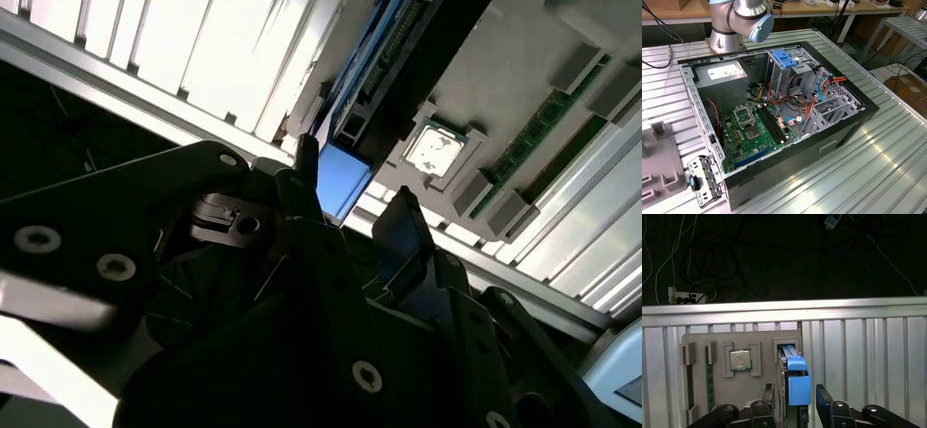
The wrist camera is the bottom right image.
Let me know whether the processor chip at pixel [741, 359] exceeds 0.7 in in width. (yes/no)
yes
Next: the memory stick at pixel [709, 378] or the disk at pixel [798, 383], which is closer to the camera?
the disk
